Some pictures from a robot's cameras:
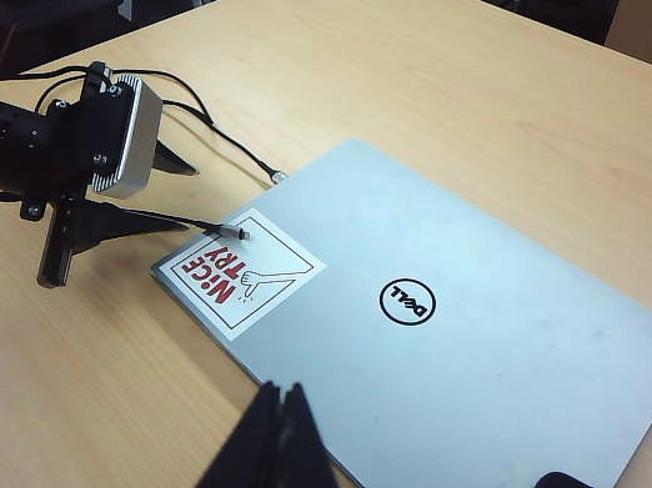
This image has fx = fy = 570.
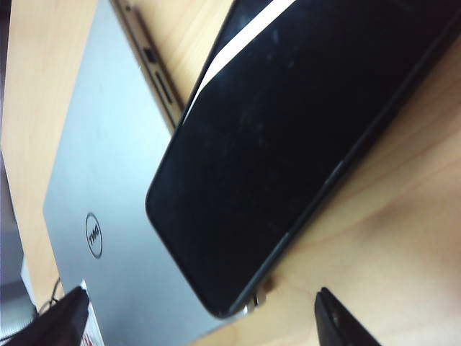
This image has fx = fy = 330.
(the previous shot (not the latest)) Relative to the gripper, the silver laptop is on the right.
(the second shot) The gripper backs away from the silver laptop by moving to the right.
